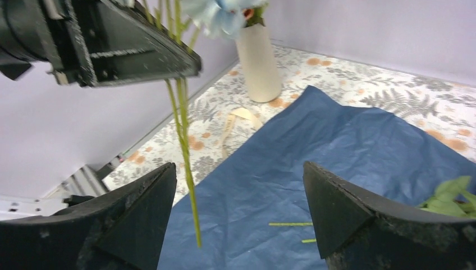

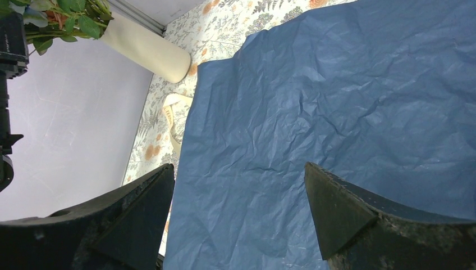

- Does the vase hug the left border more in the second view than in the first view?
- yes
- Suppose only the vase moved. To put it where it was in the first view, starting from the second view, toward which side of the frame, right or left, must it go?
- right
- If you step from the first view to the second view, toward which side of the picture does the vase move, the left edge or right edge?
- left edge
